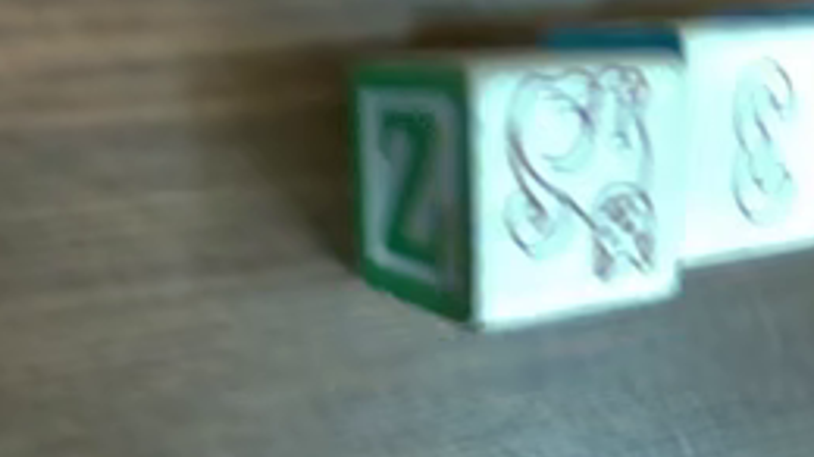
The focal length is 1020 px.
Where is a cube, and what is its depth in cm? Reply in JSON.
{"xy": [515, 145], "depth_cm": 11.0}
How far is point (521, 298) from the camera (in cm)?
11.6
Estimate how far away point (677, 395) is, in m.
0.176
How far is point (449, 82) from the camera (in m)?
0.109
